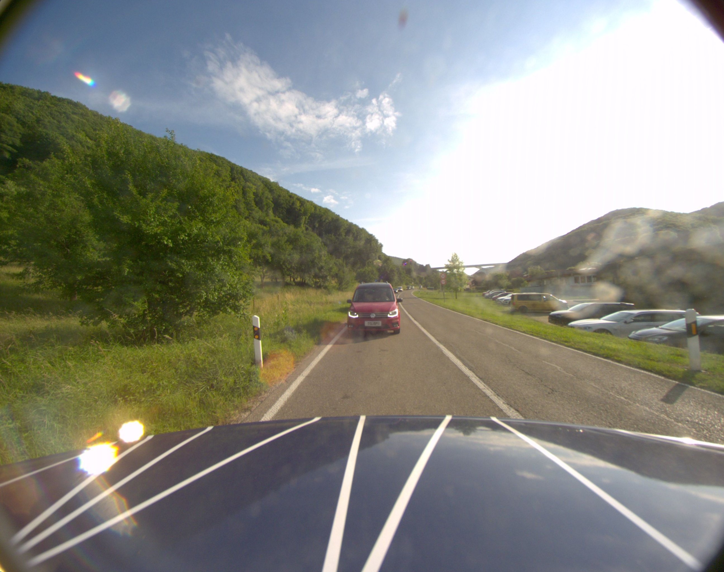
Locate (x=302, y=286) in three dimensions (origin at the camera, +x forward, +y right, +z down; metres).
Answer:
(36.02, -8.69, -0.26)

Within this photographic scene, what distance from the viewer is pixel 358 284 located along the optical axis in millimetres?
58830

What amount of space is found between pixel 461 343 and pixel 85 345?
32.4 ft

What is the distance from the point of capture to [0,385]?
453 cm

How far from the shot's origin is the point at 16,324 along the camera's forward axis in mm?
9938

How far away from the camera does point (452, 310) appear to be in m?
17.8

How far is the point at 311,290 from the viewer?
3519 centimetres

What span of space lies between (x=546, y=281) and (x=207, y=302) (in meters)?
80.1

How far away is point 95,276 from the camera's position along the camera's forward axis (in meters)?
6.76

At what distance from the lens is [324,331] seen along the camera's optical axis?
9241mm

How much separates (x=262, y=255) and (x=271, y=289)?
13.3ft

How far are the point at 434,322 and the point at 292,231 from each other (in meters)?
31.7

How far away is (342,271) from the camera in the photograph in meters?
40.6

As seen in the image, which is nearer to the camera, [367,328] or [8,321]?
[367,328]

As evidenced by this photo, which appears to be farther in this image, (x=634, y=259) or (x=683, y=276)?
(x=634, y=259)

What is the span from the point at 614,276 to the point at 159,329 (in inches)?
1838

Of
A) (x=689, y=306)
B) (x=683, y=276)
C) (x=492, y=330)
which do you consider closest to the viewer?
(x=492, y=330)

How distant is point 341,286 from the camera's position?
3995 centimetres

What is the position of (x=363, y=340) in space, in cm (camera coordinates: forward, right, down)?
(821, 0, 166)

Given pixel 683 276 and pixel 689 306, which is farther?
pixel 683 276

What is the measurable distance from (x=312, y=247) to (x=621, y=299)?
127 ft

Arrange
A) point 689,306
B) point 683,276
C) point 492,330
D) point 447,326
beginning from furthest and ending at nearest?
point 683,276
point 689,306
point 447,326
point 492,330

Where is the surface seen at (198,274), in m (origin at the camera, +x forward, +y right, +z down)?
(7.48, -4.86, -0.42)
